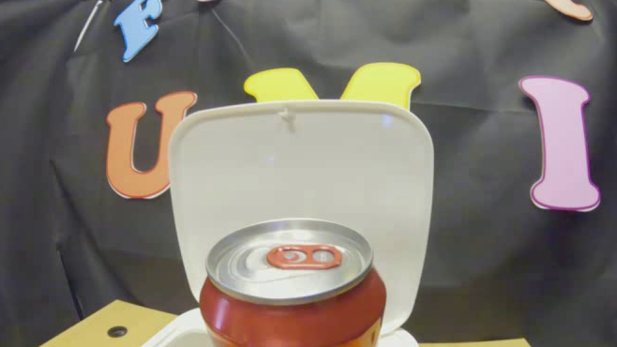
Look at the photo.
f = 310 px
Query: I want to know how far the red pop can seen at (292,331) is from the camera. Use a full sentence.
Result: The depth of the red pop can seen at (292,331) is 7.1 cm.
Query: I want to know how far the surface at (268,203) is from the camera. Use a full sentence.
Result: The depth of the surface at (268,203) is 21.7 cm.
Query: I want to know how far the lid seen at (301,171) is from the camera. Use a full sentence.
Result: The depth of the lid seen at (301,171) is 21.0 cm.
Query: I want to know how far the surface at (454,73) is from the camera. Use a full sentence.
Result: The depth of the surface at (454,73) is 50.6 cm.
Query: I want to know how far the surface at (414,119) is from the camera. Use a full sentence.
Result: The depth of the surface at (414,119) is 19.0 cm.
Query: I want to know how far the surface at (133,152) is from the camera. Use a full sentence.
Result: The depth of the surface at (133,152) is 71.2 cm.
